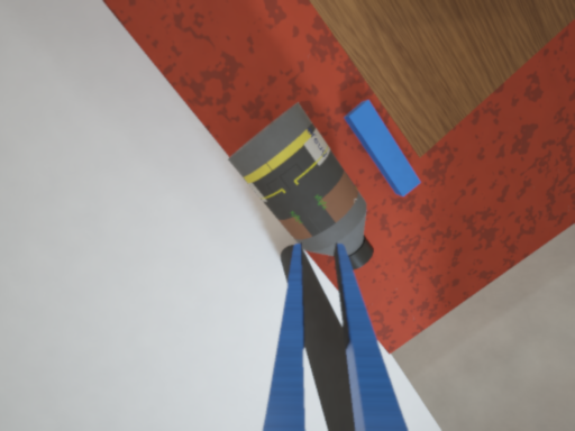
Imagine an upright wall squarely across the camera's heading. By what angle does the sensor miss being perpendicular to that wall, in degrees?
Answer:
18
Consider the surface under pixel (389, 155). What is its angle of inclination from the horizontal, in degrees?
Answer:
0
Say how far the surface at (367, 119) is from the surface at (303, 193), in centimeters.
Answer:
9
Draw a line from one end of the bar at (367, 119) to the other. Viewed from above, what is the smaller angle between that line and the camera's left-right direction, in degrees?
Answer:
51
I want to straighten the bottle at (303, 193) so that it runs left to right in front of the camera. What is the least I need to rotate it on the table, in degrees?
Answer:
53
